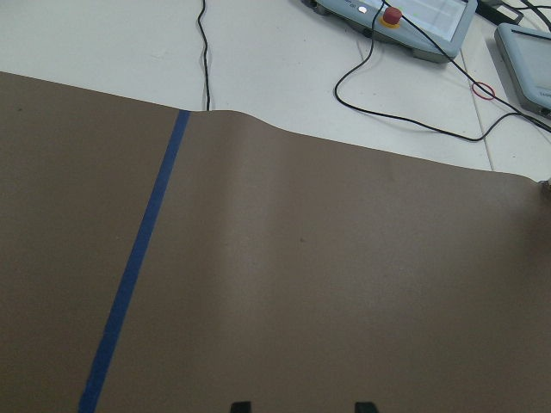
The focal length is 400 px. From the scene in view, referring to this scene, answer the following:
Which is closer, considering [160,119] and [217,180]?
[217,180]

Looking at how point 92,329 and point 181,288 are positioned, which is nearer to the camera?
point 92,329

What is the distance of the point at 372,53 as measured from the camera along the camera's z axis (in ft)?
2.19

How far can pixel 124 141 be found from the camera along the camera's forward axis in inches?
13.58

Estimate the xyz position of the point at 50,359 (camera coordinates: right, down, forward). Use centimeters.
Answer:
(-13.8, 9.2, 24.4)

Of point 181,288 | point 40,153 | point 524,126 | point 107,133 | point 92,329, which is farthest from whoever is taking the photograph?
point 524,126

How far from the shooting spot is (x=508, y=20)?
0.79 metres

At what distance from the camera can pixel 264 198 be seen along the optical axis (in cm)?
33.9

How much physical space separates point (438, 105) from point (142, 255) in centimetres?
52.2

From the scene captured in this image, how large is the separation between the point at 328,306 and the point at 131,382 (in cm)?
14.2

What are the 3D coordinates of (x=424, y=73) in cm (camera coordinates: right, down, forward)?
(24.7, -22.5, 66.5)

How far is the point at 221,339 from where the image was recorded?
27.0 centimetres

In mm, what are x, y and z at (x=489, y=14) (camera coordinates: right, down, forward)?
(426, -389, 796)

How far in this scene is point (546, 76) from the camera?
0.68 metres

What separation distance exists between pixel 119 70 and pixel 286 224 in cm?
36.1

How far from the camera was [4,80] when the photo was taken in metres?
0.36

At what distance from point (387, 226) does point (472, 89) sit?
1.461 ft

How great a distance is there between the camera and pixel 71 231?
0.957ft

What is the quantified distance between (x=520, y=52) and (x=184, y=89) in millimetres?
582

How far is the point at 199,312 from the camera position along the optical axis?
0.28 meters

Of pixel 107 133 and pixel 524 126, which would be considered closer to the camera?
pixel 107 133

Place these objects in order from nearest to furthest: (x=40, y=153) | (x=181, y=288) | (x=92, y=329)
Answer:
(x=92, y=329) → (x=181, y=288) → (x=40, y=153)

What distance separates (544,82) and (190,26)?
590mm
